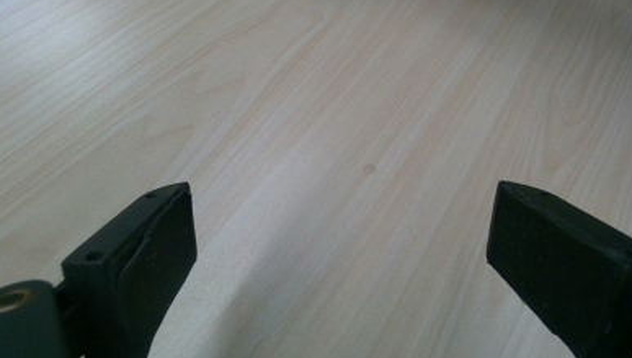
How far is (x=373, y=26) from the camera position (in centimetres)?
22.4

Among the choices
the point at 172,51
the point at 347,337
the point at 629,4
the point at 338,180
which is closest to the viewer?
the point at 347,337

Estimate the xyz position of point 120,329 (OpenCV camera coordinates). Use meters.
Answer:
(-0.035, 0.027, 0.062)

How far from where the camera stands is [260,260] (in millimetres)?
151

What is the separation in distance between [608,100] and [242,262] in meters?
0.237

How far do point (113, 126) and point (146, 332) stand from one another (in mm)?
133

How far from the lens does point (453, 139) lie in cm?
19.2

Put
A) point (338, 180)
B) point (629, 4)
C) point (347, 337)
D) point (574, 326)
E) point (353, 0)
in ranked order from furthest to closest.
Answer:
1. point (629, 4)
2. point (353, 0)
3. point (338, 180)
4. point (347, 337)
5. point (574, 326)

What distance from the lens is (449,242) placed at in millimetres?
166

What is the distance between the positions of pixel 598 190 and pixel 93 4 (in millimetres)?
304

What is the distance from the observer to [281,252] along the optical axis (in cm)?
15.4

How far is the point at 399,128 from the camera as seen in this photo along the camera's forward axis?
0.191 m

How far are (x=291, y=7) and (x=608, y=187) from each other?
20.8cm

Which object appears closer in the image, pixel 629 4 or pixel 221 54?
pixel 221 54

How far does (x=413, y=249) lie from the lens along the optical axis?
0.531 ft

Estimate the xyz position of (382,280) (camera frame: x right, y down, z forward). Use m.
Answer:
(0.029, 0.044, 0.154)

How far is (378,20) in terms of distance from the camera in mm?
228

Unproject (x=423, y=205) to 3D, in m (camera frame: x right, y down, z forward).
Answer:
(0.052, 0.013, 0.172)

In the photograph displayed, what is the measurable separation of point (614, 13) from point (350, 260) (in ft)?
0.905

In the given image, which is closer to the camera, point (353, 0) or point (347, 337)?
point (347, 337)

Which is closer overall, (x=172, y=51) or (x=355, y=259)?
(x=355, y=259)

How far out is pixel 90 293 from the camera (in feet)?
0.196

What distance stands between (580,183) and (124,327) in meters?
0.217
